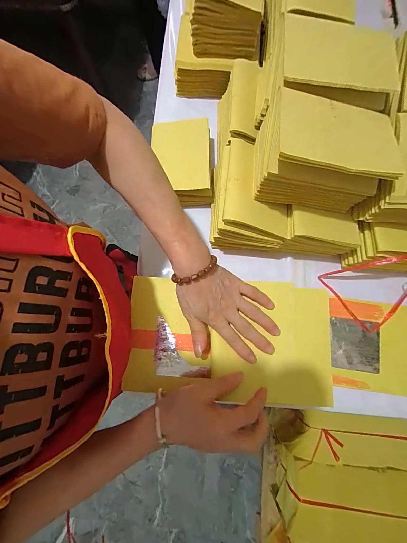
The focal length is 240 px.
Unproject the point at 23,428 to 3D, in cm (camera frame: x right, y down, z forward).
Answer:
(-12.5, 10.8, 16.4)

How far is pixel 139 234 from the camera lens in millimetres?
1442

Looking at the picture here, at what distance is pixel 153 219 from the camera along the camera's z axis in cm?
27.7

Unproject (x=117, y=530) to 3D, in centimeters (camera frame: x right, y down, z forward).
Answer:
(-43.0, 129.7, 118.7)

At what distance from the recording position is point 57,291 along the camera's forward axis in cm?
18.5

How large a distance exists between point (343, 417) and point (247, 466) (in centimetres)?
64.9

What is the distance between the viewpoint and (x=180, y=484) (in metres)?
1.206

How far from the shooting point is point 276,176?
31.8cm

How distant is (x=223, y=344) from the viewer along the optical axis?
0.320 m

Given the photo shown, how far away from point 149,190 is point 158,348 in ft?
0.675

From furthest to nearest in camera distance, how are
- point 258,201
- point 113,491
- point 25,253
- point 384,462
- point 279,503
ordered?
point 113,491 → point 279,503 → point 384,462 → point 258,201 → point 25,253

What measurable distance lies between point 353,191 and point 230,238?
18.7cm

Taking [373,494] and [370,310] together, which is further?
[373,494]

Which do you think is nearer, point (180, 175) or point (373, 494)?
point (180, 175)

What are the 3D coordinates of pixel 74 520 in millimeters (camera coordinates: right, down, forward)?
(-652, 1253, 1194)

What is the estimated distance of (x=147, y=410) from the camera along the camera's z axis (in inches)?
10.45

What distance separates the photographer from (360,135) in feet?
1.065

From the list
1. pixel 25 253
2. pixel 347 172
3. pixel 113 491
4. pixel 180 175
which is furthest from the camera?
pixel 113 491

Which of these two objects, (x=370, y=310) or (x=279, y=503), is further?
(x=279, y=503)

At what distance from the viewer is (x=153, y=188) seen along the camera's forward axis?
10.61 inches

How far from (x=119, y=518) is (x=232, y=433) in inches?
58.85

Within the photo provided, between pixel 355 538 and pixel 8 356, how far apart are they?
140.1 cm

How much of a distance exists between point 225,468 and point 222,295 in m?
1.309
